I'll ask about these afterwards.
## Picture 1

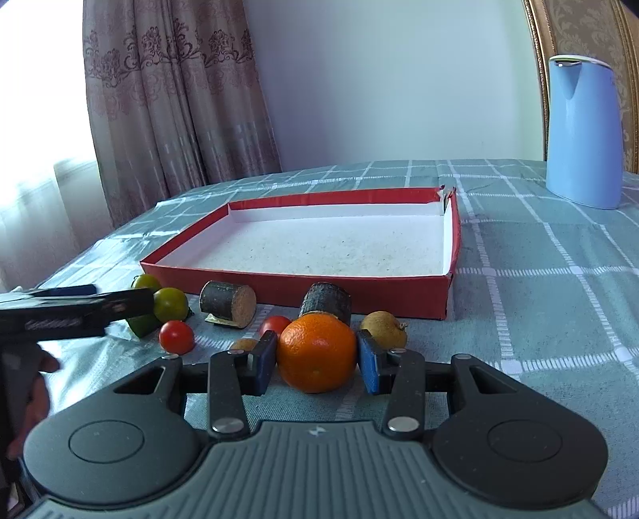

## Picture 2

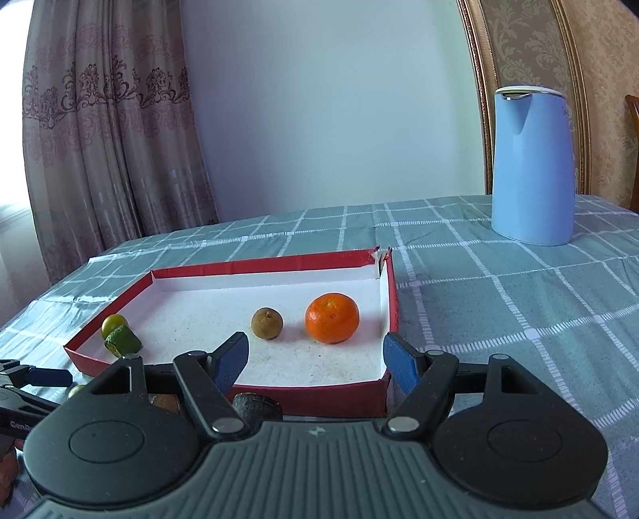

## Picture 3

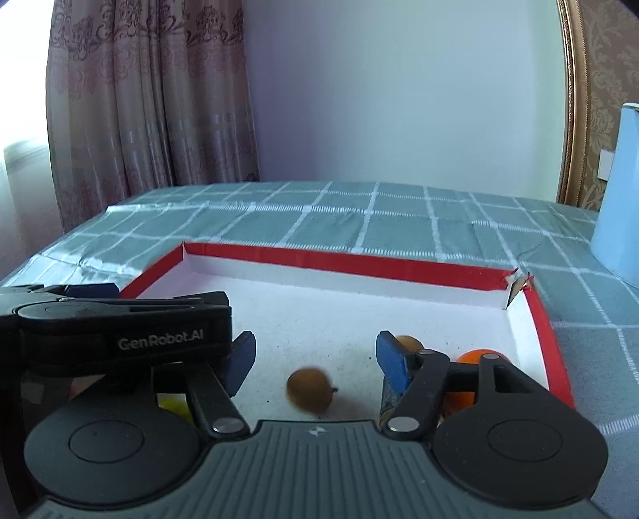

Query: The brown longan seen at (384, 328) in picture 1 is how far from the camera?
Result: 148 millimeters.
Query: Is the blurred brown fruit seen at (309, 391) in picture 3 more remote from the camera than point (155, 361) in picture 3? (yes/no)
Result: Yes.
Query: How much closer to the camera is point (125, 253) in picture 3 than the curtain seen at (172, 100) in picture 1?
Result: 563 millimeters.
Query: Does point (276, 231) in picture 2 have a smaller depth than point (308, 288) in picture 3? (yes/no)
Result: No.
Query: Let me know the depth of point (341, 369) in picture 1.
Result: 122 millimeters.
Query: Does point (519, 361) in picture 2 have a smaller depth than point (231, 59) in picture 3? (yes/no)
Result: Yes.
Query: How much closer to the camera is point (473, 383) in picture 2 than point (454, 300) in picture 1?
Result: 123 millimeters.
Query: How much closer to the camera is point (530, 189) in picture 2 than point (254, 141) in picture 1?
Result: 1031 millimeters.
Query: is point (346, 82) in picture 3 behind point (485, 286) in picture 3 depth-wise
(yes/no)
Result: Yes.
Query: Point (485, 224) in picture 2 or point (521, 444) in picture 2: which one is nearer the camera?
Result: Point (521, 444) in picture 2.
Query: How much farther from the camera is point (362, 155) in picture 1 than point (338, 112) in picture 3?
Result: 199 millimeters.
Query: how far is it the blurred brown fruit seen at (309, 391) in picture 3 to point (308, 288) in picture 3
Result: 119 millimeters.
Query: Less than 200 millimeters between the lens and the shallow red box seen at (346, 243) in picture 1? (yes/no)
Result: No.
